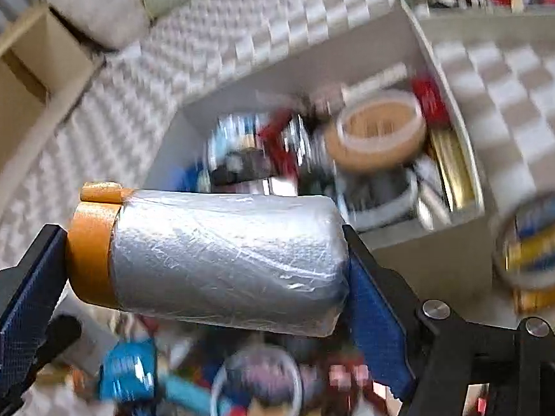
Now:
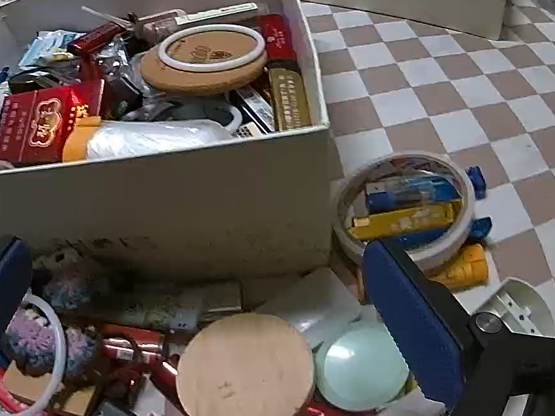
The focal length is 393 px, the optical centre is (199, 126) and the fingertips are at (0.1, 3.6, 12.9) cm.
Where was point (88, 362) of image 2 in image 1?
[318, 394]
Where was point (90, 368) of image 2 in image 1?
[319, 398]
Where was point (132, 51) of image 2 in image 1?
[310, 130]
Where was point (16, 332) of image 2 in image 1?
[258, 380]
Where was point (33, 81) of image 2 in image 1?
[232, 175]
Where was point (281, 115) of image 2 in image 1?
[446, 175]
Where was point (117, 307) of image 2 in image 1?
[337, 346]
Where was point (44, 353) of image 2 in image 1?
[282, 393]
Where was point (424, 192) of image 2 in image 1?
out of view
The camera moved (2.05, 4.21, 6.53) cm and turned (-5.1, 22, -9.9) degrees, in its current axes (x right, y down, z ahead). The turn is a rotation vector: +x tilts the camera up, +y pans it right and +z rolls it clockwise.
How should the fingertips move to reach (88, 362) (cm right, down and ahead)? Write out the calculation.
Same point in image 1: (318, 394)
Lens distortion: too large to triangulate
Depth ≈ 16.5 cm
Right of the camera ≈ -5.5 cm
Down from the camera ≈ 11.8 cm
From the fingertips = (right, down, depth) − fingertips = (-5.5, 11.8, 16.5) − (0.1, 3.6, 12.9) = (-5.6, 8.2, 3.6) cm
Would the fingertips close on that exact spot? no
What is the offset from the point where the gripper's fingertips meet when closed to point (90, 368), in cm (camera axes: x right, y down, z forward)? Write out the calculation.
Same point in image 1: (319, 398)
Lens distortion: too large to triangulate
Depth ≈ 16.8 cm
Right of the camera ≈ -5.6 cm
Down from the camera ≈ 12.4 cm
From the fingertips = (right, down, depth) − fingertips = (-5.6, 12.4, 16.8) − (0.1, 3.6, 12.9) = (-5.7, 8.8, 3.9) cm
Would the fingertips close on that exact spot? no
